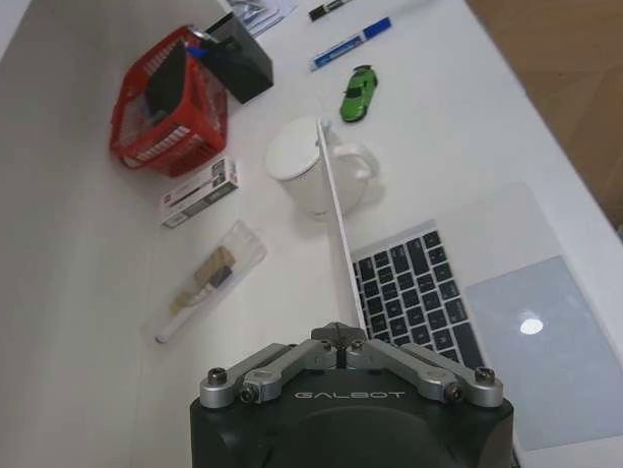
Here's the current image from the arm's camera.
Estimate the distance between the camera and the spot at pixel (236, 332).
Answer: Approximately 49.7 cm
Along the viewing direction, how far away is the spot at pixel (309, 47)?
Answer: Approximately 68.7 cm
Need the closer of the spot at pixel (530, 249) and the spot at pixel (161, 235) to the camera.
Answer: The spot at pixel (530, 249)
Is the spot at pixel (525, 45) at less than 250 cm from the camera?
Answer: Yes
Check which of the spot at pixel (612, 382) and the spot at pixel (140, 168) is farther from the camera.
Answer: The spot at pixel (140, 168)
